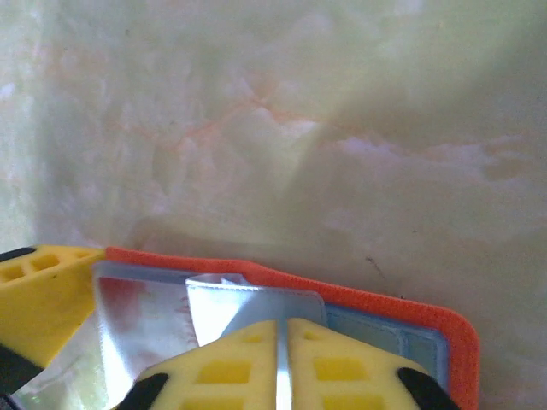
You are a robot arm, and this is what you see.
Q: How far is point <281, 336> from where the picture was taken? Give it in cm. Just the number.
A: 8.9
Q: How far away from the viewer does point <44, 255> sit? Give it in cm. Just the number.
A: 14.8
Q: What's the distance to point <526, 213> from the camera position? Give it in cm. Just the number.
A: 7.1
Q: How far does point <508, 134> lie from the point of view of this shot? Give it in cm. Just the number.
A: 7.0
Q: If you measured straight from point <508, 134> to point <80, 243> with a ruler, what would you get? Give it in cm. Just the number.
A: 20.0
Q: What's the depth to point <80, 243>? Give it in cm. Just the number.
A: 18.6
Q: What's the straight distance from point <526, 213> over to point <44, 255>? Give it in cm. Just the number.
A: 17.7
